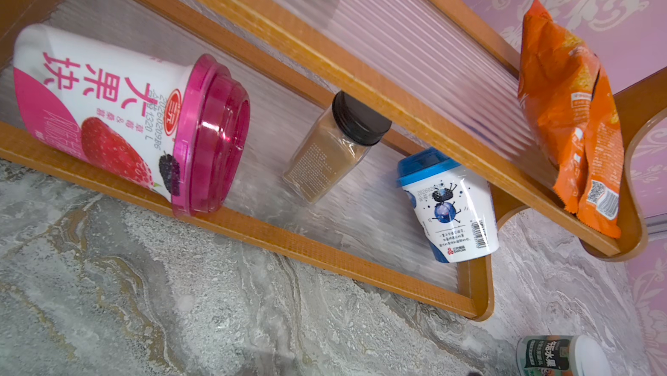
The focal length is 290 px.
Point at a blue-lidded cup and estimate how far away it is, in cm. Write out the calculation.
Location: (447, 192)
Edge pixels: (425, 149), (480, 256)
Span in pixels = sqrt((480 - 425)**2 + (256 - 149)**2) = 120 px
Physical span ~ 11.6 cm
Distance = focal length * physical span / span in pixels = 290 * 11.6 / 120 = 28.0 cm
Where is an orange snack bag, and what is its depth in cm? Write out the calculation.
Location: (558, 64)
Edge pixels: (520, 103), (588, 108)
Span in pixels = sqrt((588 - 520)**2 + (108 - 103)**2) = 68 px
Physical span ~ 4.9 cm
Distance = focal length * physical span / span in pixels = 290 * 4.9 / 68 = 20.9 cm
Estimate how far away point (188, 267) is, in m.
0.229
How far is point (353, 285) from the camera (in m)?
0.295
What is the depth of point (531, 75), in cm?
22.4
